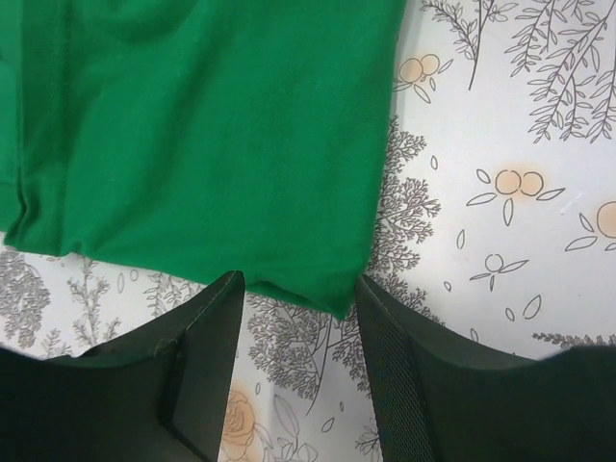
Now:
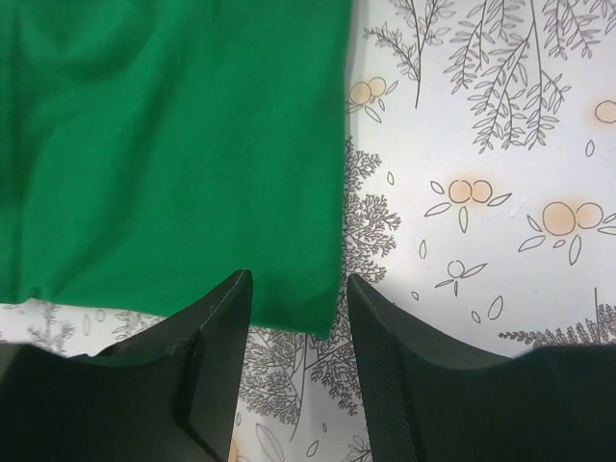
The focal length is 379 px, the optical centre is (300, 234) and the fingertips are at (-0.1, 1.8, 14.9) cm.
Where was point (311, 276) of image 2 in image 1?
[340, 256]
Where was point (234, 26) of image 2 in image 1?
out of view
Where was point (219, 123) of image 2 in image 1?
[262, 93]
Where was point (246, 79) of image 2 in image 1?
[293, 48]
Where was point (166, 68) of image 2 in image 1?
[212, 33]
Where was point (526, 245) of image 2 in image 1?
[574, 245]
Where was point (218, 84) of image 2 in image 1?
[263, 52]
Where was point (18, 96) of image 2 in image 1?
[68, 56]
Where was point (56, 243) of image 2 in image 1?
[97, 201]
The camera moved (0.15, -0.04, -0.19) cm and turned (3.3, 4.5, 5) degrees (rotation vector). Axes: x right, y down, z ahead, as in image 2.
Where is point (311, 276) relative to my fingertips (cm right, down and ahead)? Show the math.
In image 1: (340, 256)
Lens distortion: small
Corrected for the turn = (340, 256) rotated by (-3.3, -4.5, -5) degrees = (313, 276)
Disparity in x = 313 - 311 = 2 px, too small to triangulate
Estimated depth ≈ 16.7 cm
Right of the camera = (x - centre x) · depth / focal length = (311 - 300) · 16.7 / 379 = 0.5 cm
Down from the camera = (y - centre y) · depth / focal length = (276 - 234) · 16.7 / 379 = 1.9 cm
Offset = (right, down, depth) - fingertips = (0.5, 1.9, 16.7) - (-0.1, 1.8, 14.9) = (0.6, 0.1, 1.8) cm
Between the fingers? maybe
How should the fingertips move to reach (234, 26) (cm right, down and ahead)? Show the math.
In image 1: out of view, so can't triangulate
Estimated depth ≈ 16.6 cm
Right of the camera = (x - centre x) · depth / focal length = (234 - 300) · 16.6 / 379 = -2.9 cm
Down from the camera = (y - centre y) · depth / focal length = (26 - 234) · 16.6 / 379 = -9.1 cm
Offset = (right, down, depth) - fingertips = (-2.9, -9.1, 16.6) - (-0.1, 1.8, 14.9) = (-2.8, -10.9, 1.7) cm
Between the fingers? no
